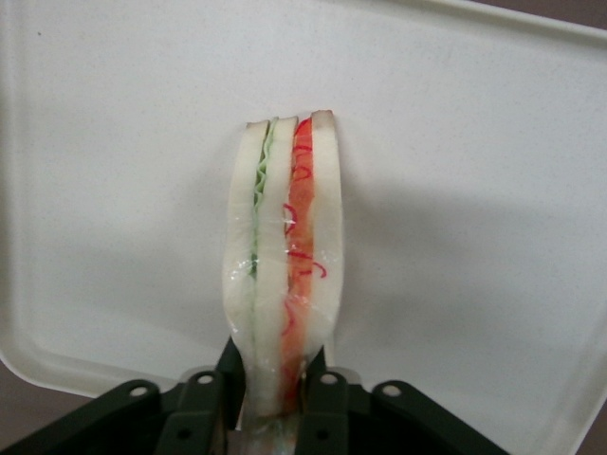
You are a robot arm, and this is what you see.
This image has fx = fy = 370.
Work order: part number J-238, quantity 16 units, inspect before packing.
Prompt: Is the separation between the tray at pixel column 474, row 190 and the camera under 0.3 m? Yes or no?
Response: Yes.

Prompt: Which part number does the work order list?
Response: J-238

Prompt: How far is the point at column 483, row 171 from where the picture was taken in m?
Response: 0.194

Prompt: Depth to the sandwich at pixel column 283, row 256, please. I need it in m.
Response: 0.137

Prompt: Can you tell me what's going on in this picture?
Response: A black two-fingered gripper is at a clear-wrapped sandwich with green and orange-red fillings, with a white tray behind it.

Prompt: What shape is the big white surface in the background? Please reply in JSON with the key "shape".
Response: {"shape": "rectangle with rounded corners"}

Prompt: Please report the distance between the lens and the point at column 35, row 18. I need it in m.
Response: 0.188

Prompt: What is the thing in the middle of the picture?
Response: It is a sandwich in clear plastic wrapping.

